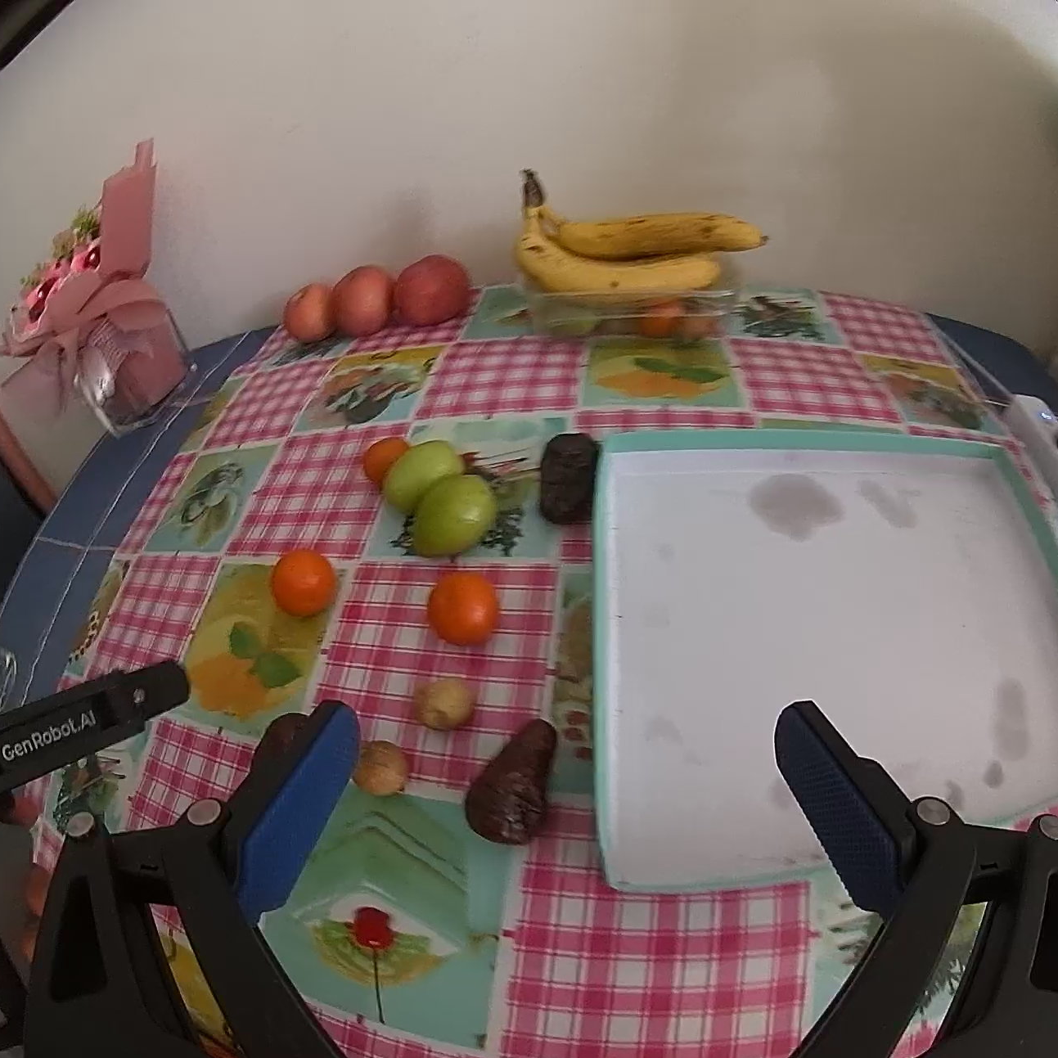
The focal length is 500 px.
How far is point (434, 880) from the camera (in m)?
0.180
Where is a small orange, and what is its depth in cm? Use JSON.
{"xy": [384, 459], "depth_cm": 30.0}
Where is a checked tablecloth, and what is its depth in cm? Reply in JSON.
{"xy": [485, 377], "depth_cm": 37.3}
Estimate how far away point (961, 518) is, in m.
0.251
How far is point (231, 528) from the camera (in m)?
0.320
